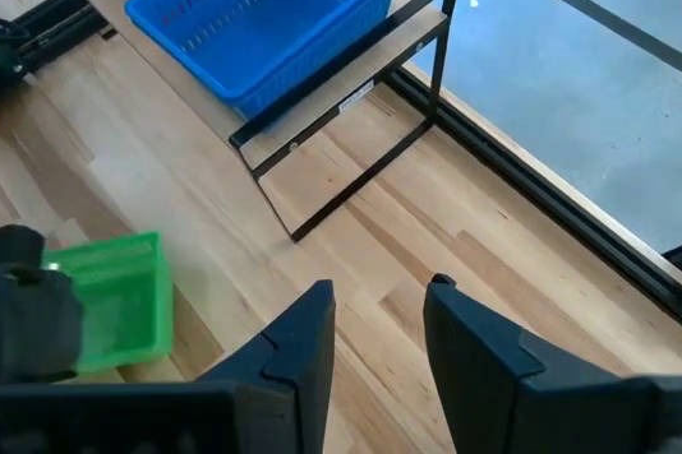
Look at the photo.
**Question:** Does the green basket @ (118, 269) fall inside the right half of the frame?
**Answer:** No

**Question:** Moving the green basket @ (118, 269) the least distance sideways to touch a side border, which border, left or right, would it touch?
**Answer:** Left

